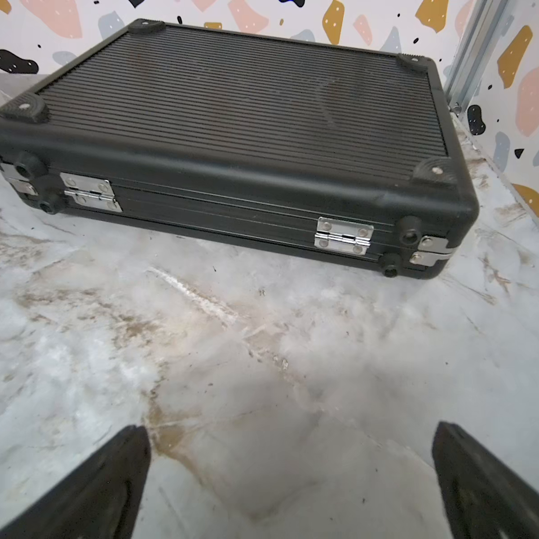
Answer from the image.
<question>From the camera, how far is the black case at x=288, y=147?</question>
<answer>179 mm</answer>
